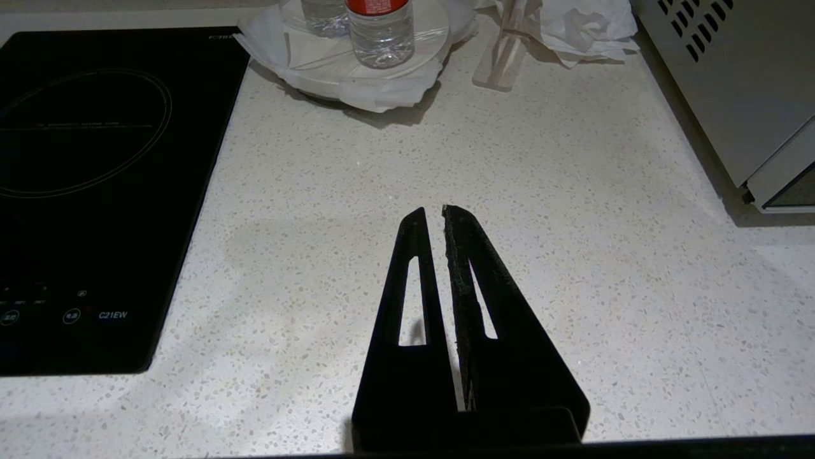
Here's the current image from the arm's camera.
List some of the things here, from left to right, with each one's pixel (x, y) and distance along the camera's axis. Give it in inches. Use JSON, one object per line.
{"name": "black induction cooktop", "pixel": [110, 141], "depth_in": 16.1}
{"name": "white plastic bag", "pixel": [279, 38], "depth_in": 17.4}
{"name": "white round plate", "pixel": [320, 64], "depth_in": 16.7}
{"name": "clear plastic water bottle", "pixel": [382, 32], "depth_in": 15.3}
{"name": "crumpled white tissue", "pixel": [576, 30], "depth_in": 17.7}
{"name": "silver microwave oven", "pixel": [745, 69], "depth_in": 12.8}

